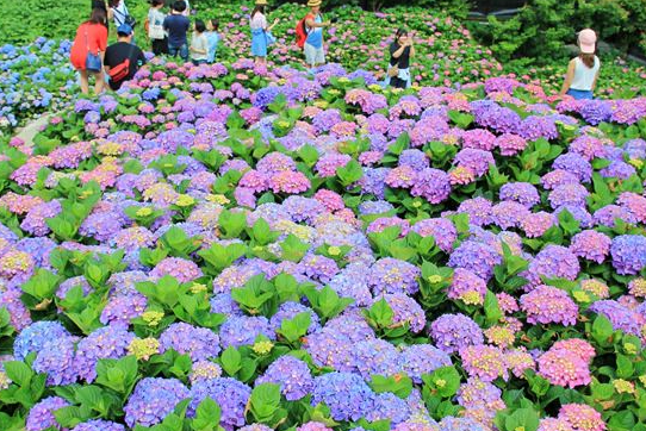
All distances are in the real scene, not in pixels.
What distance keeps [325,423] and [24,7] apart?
12570 millimetres

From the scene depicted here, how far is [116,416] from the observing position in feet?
8.30

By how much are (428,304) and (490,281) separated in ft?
1.34

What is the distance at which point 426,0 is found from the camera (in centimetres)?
1516

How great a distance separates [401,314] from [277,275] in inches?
22.3

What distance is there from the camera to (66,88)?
913 cm

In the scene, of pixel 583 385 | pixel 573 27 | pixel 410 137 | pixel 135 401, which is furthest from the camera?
pixel 573 27

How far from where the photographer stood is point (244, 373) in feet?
8.82

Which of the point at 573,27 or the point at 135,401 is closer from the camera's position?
the point at 135,401

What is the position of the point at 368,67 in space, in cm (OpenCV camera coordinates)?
(76, -250, 1192)

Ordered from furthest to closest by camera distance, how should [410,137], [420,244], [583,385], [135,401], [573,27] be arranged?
[573,27]
[410,137]
[420,244]
[583,385]
[135,401]

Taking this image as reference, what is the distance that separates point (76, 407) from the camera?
2512 millimetres

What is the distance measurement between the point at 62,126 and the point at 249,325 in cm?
310

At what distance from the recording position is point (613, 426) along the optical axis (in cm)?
276

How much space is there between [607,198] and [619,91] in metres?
9.78

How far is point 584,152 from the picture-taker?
177 inches

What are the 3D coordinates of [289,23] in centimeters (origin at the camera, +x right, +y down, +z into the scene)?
(-69, -386, 1406)

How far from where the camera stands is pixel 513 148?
4.36 meters

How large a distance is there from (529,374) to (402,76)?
6290 mm

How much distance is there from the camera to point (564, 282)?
3.42 meters

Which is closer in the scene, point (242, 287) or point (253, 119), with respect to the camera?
point (242, 287)

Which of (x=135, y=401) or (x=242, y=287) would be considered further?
(x=242, y=287)

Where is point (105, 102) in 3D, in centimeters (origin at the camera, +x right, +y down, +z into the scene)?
(-168, -87, 539)
